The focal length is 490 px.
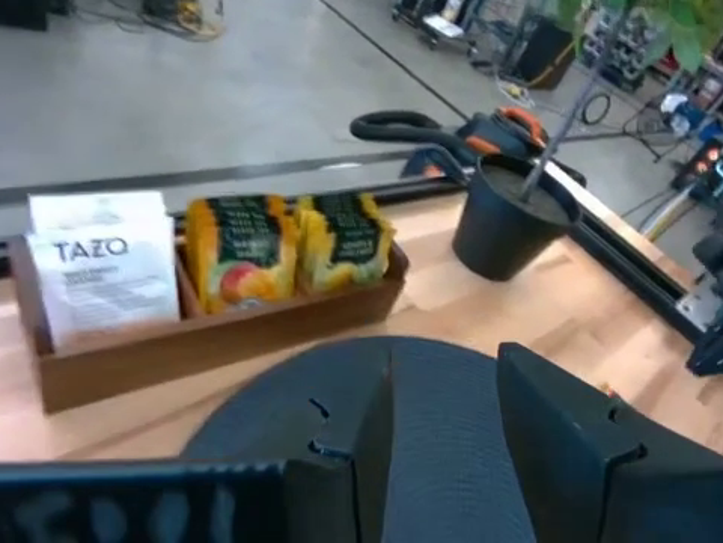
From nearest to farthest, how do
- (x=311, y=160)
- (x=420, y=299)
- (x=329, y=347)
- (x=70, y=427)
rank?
(x=70, y=427), (x=329, y=347), (x=420, y=299), (x=311, y=160)

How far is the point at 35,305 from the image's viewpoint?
26.1cm

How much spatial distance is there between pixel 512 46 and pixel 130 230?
4.076 metres

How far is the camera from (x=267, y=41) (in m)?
2.988

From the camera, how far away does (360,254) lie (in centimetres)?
36.9

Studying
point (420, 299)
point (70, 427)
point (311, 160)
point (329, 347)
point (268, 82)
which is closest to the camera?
point (70, 427)

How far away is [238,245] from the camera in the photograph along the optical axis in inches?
13.21

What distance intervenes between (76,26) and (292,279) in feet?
8.521

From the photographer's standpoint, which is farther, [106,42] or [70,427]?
[106,42]

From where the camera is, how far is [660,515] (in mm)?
48

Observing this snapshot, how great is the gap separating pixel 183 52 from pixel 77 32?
1.448 feet

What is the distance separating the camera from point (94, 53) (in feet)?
7.312

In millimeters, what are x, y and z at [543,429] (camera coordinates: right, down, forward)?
(30, 26, 77)

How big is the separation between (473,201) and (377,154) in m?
2.000

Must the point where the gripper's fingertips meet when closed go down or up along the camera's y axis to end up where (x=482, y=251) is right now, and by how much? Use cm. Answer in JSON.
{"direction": "up", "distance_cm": 4.1}

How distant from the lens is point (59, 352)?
261 mm

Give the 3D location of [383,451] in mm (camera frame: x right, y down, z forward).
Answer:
(4, 31, 84)

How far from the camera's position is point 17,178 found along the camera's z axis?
1574 mm

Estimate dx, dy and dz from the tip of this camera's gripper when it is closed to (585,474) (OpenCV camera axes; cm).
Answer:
(1.0, 0.8, -4.4)

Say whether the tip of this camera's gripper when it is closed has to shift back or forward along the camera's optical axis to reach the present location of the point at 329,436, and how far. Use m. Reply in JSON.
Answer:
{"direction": "back", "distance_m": 0.043}

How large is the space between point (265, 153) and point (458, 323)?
6.017ft

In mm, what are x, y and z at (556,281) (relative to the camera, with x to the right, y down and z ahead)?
(232, 12, 560)

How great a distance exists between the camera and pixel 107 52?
2.279 m

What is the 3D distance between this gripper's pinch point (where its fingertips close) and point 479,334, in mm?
355

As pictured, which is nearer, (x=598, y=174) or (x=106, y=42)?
(x=106, y=42)

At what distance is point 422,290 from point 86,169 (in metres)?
1.603

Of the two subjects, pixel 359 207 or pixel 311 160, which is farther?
pixel 311 160
